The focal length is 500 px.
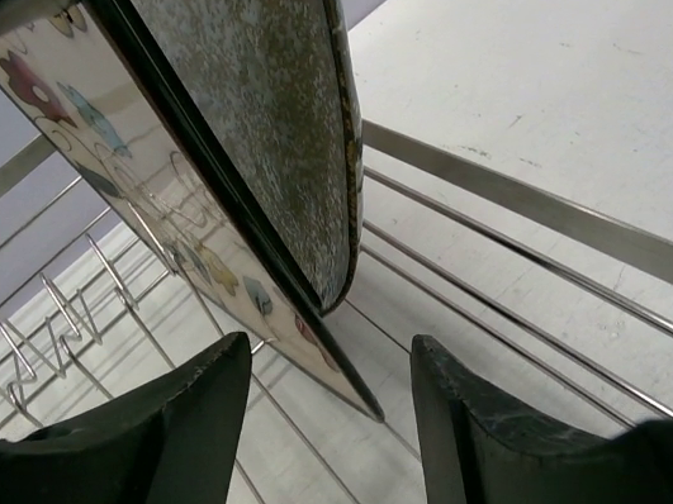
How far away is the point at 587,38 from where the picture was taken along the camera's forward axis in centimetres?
33.1

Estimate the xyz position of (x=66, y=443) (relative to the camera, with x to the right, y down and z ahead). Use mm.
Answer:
(-33, 24, 60)

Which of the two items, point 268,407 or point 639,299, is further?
point 268,407

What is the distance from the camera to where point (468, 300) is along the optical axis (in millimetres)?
250

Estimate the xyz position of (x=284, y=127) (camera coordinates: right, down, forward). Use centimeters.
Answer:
(-1.9, -4.5, 18.4)

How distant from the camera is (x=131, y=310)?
355mm

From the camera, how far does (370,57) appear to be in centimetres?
43.3

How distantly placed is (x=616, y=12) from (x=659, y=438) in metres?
0.381

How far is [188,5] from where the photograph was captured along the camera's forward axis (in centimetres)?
20.3

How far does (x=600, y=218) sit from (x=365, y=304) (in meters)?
0.172

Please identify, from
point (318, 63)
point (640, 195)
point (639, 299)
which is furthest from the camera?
point (640, 195)

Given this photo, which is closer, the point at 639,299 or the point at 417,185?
the point at 639,299

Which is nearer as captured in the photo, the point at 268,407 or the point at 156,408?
the point at 156,408

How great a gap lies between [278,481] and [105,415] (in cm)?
17.8

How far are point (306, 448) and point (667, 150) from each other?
0.238 metres

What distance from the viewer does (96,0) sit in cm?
9.8

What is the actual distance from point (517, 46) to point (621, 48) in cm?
7.0

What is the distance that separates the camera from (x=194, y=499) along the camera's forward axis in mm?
106

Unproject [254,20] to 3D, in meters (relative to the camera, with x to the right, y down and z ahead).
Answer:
(-0.027, -0.075, 0.166)

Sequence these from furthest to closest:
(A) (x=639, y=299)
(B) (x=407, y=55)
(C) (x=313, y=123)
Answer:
(B) (x=407, y=55) > (A) (x=639, y=299) > (C) (x=313, y=123)

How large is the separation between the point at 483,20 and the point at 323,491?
36.0 cm

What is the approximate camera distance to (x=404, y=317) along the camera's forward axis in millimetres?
261

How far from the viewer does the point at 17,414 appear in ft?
1.129
